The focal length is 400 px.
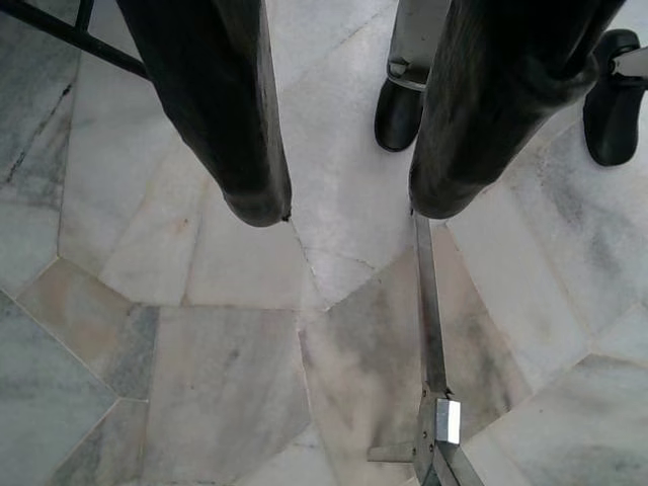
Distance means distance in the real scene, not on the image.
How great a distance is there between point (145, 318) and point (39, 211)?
24.2cm

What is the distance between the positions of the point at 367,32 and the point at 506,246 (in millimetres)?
383

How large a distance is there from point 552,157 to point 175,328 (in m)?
0.64

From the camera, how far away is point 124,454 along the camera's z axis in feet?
2.15

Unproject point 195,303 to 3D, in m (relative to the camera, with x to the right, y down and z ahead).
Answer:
(-0.204, 0.090, 0.642)

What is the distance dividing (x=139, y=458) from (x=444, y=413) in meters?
0.57

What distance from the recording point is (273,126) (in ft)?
0.25

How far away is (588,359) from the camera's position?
2.002ft

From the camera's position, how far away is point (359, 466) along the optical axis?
2.080 ft

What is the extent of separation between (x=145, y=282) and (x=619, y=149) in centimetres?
73.9

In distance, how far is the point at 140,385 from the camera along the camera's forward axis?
651 mm

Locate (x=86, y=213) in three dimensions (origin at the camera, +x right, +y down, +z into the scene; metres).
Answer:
(-0.381, -0.053, 0.644)

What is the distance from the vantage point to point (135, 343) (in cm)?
64.9

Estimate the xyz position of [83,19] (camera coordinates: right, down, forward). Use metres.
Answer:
(-0.280, -0.263, 0.469)

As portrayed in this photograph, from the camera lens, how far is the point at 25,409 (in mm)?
660

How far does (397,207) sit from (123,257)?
44.1 cm

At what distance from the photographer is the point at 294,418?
63.9 cm

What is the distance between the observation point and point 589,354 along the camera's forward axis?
2.001 feet
